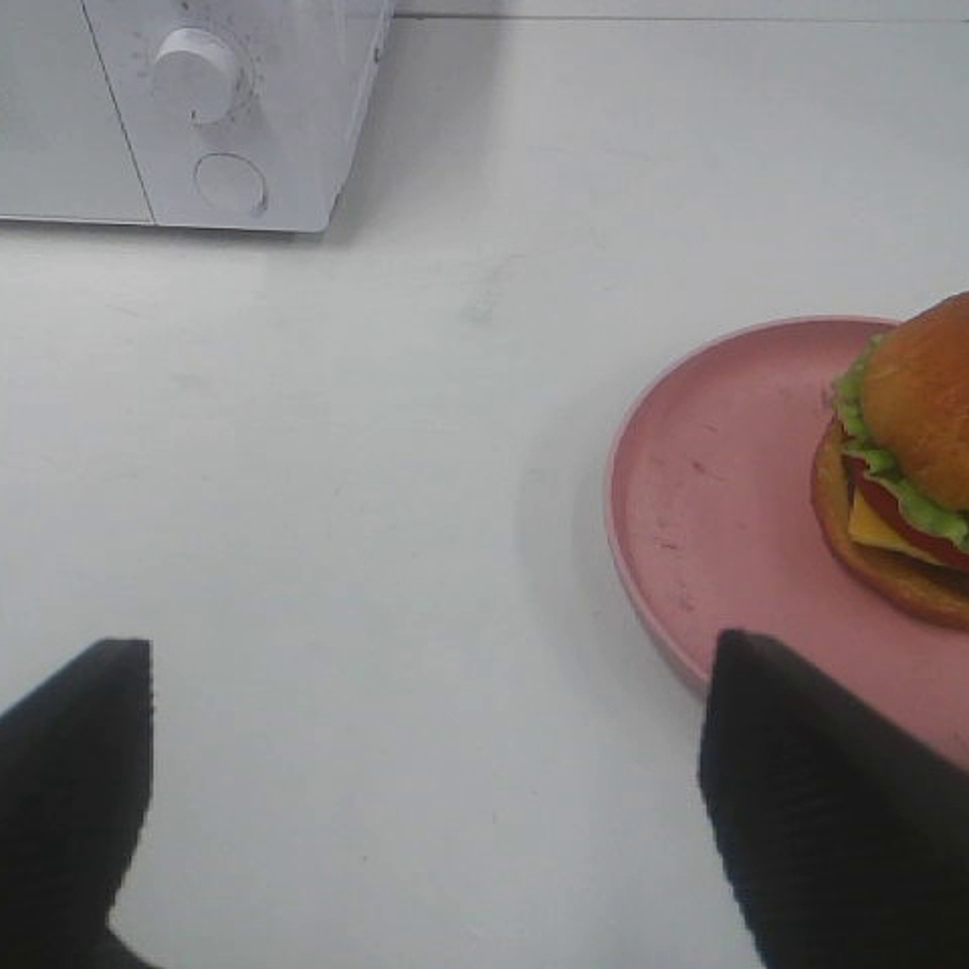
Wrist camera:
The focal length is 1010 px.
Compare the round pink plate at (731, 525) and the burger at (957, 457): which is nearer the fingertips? burger
